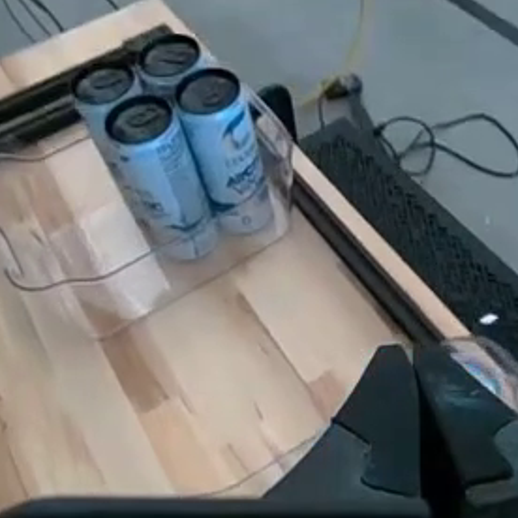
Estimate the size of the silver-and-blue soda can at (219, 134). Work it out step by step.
Real span ≈ 15.6 cm
Endpoints: (204, 71), (244, 233)
Span in the image = sqrt((244 - 204)^2 + (233 - 71)^2) = 167 px
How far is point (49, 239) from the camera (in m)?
0.619
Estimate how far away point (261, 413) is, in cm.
50.2
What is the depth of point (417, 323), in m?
0.523
